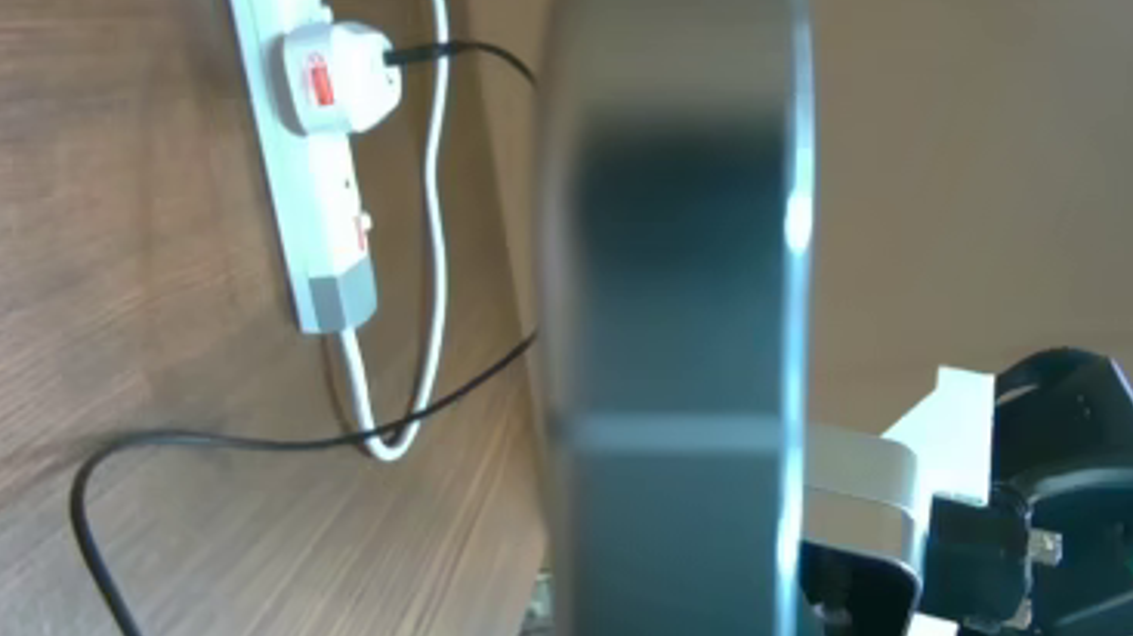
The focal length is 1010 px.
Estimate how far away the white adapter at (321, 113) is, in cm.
46.0
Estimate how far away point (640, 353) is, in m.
0.052
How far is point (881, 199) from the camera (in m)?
0.877
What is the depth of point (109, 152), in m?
0.355
